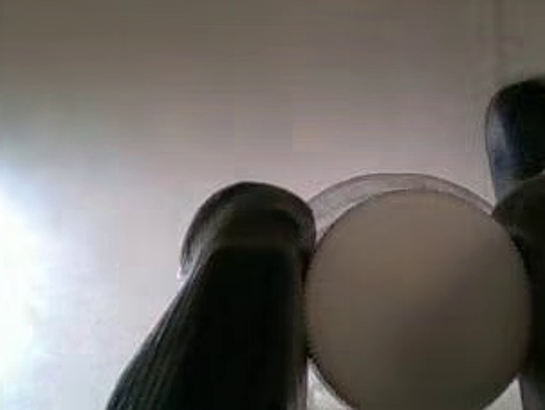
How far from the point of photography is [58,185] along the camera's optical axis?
0.73 m

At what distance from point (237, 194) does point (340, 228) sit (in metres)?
0.02

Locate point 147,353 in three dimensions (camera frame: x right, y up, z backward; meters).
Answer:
(-0.012, -0.014, -0.072)

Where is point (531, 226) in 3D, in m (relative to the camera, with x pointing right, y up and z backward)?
(0.031, -0.003, -0.084)

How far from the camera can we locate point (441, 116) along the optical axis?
0.61m

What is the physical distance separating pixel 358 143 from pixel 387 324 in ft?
1.83

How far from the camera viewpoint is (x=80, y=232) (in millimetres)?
741

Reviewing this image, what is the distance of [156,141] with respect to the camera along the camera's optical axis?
68.9 cm

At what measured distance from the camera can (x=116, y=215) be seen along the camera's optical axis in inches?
28.44

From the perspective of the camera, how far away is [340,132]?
63.5cm

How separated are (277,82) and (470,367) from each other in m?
0.57

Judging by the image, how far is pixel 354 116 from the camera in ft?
2.06

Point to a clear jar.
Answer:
(412, 324)

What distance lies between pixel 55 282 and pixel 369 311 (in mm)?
724

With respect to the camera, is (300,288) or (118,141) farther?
(118,141)

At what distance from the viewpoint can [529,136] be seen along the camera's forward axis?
57.6 cm

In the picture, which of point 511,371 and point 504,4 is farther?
point 504,4

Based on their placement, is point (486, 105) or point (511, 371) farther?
point (486, 105)
